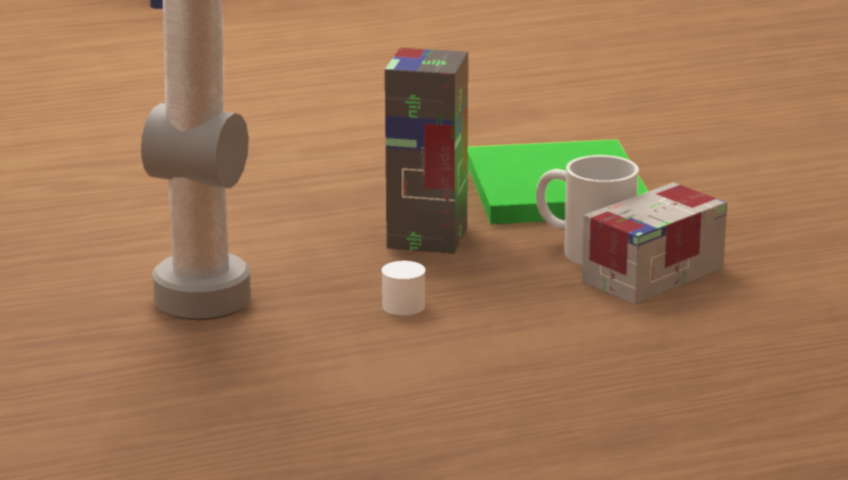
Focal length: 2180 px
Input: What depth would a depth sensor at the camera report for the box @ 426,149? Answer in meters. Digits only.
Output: 2.15
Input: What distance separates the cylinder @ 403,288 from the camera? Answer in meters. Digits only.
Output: 2.05
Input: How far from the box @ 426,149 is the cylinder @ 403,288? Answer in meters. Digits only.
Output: 0.17
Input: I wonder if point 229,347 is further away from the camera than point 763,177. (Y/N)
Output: N
